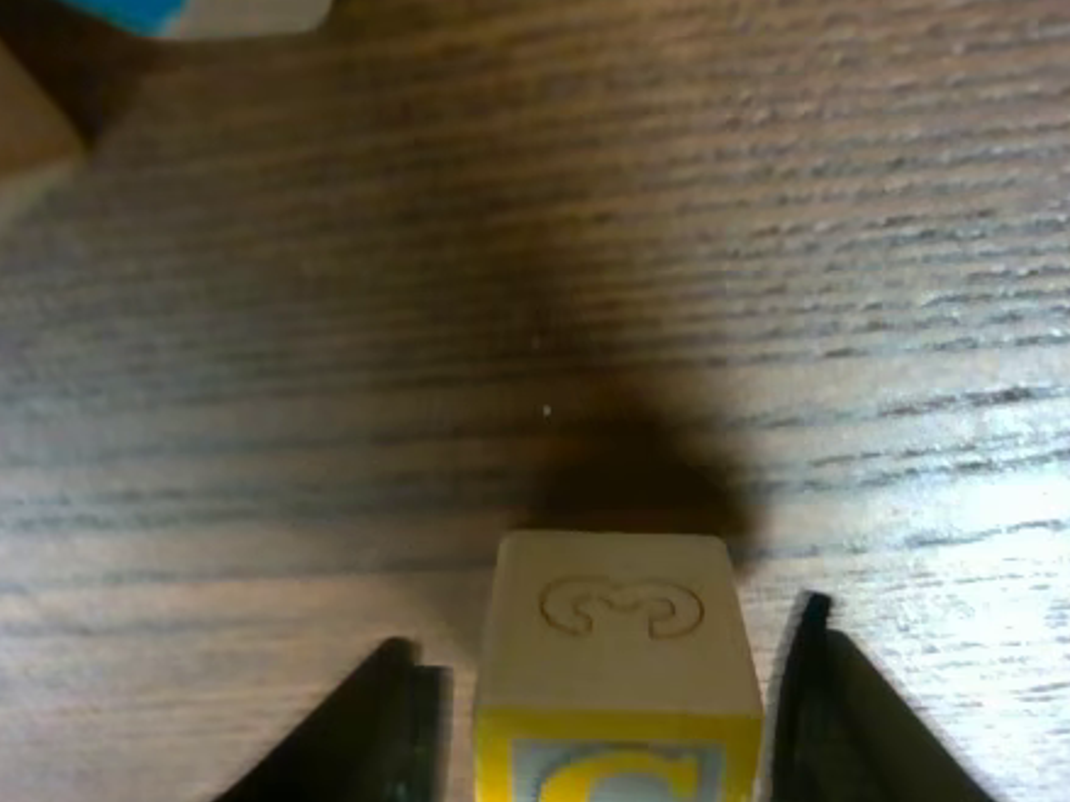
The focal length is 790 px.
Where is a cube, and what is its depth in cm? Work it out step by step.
Position in the image: (615, 715)
Endpoints: (478, 683), (756, 683)
Apparent size = 756 − 478 = 278 px
True size ≈ 2.9 cm
Distance from the camera = focal length × true size ÷ apparent size = 790 × 2.9 ÷ 278 = 8.2 cm
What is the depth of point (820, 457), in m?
0.099
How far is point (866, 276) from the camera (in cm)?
8.9
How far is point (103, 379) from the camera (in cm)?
9.9
